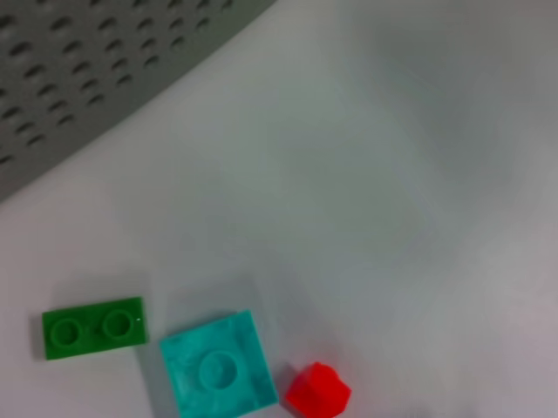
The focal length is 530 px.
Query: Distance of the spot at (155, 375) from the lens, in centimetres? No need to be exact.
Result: Approximately 18 cm
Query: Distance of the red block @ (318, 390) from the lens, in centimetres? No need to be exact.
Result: Approximately 17 cm
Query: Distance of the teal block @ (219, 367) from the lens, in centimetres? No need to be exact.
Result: Approximately 18 cm
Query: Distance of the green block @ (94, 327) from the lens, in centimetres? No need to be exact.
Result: Approximately 17 cm
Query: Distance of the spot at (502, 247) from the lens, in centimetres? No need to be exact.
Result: Approximately 21 cm
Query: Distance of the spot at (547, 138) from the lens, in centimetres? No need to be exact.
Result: Approximately 22 cm
